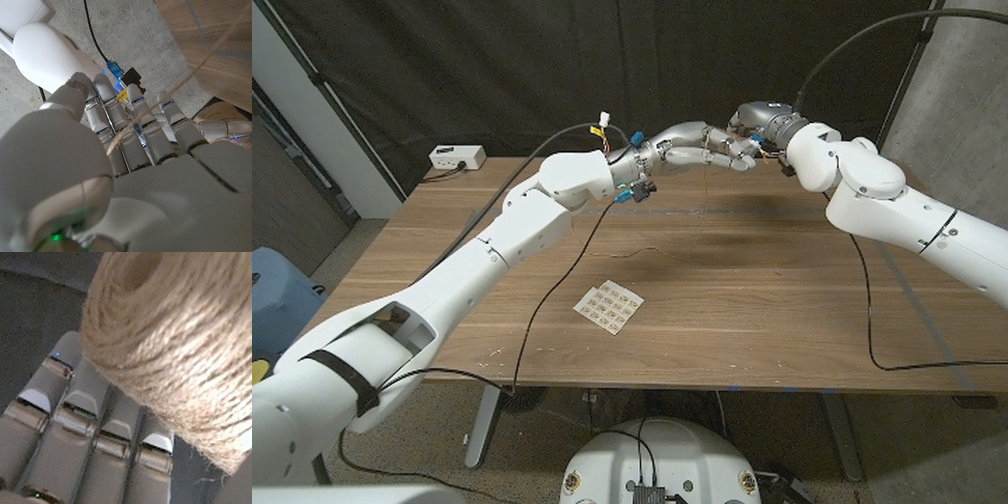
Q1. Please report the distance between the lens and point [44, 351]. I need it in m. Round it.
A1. 0.44 m

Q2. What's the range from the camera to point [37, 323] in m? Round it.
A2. 0.44 m

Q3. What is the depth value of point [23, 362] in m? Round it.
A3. 0.43 m

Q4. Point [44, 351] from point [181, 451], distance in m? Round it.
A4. 0.24 m

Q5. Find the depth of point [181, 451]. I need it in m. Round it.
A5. 0.48 m

